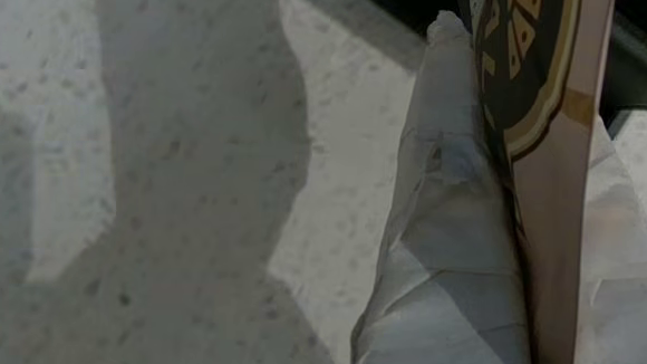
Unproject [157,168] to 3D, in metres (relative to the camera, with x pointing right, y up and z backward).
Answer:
(-0.045, 0.004, -0.214)

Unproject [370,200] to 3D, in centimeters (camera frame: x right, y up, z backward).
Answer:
(1.5, -0.5, -21.6)

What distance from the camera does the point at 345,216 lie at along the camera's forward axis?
217 mm

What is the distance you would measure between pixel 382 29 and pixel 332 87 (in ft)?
0.073

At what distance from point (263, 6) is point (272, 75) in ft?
0.065

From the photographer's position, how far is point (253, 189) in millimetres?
215

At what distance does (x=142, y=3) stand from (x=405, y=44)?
0.075m

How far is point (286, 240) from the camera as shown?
0.217 metres

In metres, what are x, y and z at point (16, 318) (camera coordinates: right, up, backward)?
(-0.083, -0.037, -0.218)

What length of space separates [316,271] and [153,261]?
0.150 ft

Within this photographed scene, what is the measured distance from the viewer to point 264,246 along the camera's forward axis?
21.7 centimetres

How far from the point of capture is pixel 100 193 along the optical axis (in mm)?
214

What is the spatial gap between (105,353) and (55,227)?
0.125ft

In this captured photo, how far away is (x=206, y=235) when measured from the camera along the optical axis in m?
0.216

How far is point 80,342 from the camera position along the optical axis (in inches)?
8.63

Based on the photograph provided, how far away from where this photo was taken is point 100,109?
0.212m

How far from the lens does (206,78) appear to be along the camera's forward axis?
211 millimetres

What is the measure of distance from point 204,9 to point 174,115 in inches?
1.23
